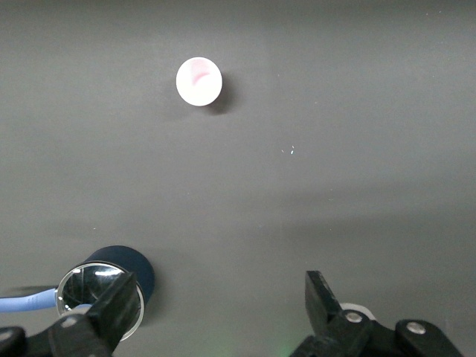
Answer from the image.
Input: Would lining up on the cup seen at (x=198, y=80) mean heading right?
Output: no
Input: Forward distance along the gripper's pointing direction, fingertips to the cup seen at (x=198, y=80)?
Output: around 0.36 m
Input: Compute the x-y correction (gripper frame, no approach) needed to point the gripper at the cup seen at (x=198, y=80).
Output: left by 0.06 m, up by 0.21 m
